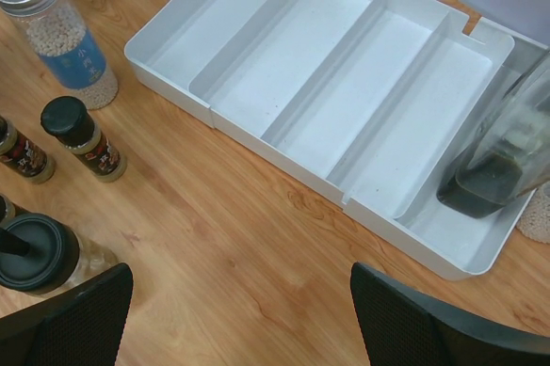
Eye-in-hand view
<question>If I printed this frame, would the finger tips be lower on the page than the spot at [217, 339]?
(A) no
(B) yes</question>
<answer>A</answer>
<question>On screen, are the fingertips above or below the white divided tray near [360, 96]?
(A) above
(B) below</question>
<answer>B</answer>
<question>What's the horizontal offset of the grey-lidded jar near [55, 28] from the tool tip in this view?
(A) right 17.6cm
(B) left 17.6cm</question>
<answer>B</answer>
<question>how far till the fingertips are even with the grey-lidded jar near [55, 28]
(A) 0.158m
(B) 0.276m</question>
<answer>B</answer>
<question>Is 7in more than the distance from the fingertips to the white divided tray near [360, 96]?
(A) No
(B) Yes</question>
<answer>A</answer>
